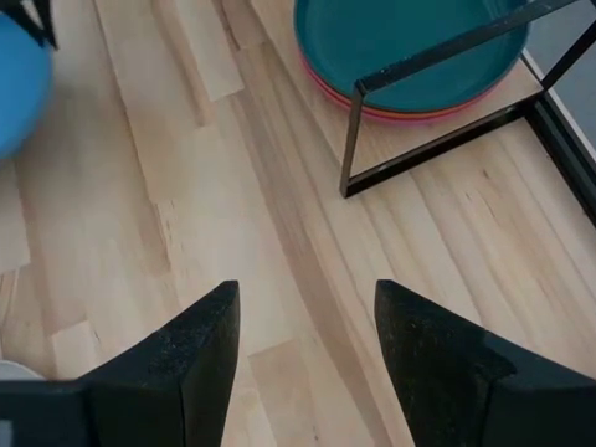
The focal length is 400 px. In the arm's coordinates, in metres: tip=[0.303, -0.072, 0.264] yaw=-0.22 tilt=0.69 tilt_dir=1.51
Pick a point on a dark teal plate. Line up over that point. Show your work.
Dark teal plate: pixel (358, 35)
Spot straight below the gripper: (321, 341)
Error right in the image ≈ 0.041 m
Error up in the image ≈ 0.255 m
Image right, in the arm's axes = (cos(yaw), sin(yaw)) = (cos(-0.22), sin(-0.22)) = (0.976, -0.218)
Image up, in the arm's axes = (-sin(yaw), cos(yaw)) = (0.218, 0.976)
Move = error right × image right + error up × image up = 0.041 × (0.976, -0.218) + 0.255 × (0.218, 0.976) = (0.096, 0.240) m
New position = tip + move = (0.303, -0.072) + (0.096, 0.240) = (0.399, 0.168) m
Length of the move = √(0.096² + 0.240²) = 0.258 m
Lined up before moving (within 0.02 m)? 0.258 ≥ 0.02, so no
